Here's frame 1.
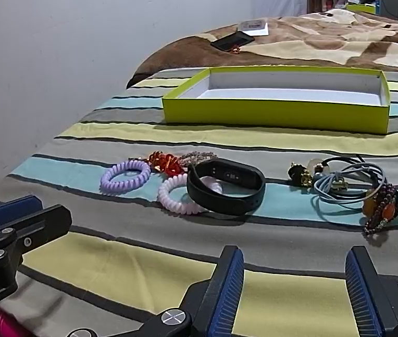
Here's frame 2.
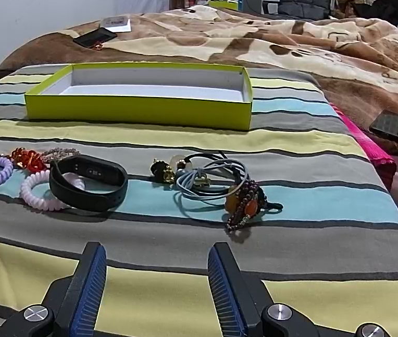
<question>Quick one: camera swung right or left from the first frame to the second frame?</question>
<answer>Right</answer>
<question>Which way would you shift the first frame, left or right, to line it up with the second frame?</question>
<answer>Left</answer>
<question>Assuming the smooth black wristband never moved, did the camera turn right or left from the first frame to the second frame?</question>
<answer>Right</answer>
